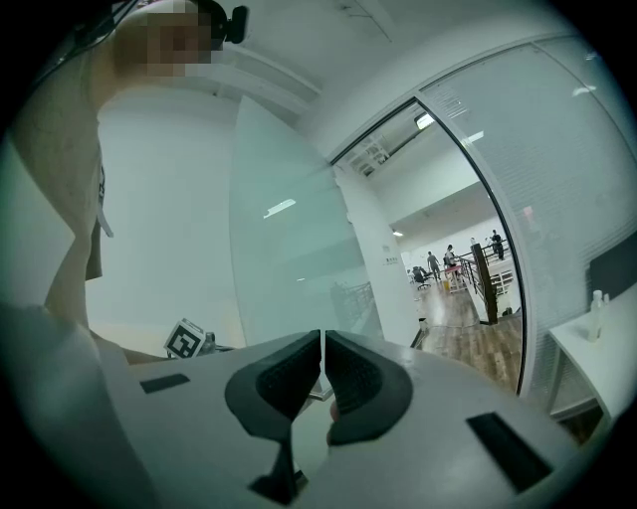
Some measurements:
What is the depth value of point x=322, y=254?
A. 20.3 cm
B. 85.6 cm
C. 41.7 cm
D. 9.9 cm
B. 85.6 cm
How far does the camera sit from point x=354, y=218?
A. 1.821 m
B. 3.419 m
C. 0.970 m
A. 1.821 m
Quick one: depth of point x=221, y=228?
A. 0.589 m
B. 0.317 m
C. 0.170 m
A. 0.589 m
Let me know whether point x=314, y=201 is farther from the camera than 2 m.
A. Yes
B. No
B. No
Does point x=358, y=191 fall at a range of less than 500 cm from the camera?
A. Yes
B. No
A. Yes
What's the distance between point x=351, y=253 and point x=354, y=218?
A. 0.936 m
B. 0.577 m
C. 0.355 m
A. 0.936 m
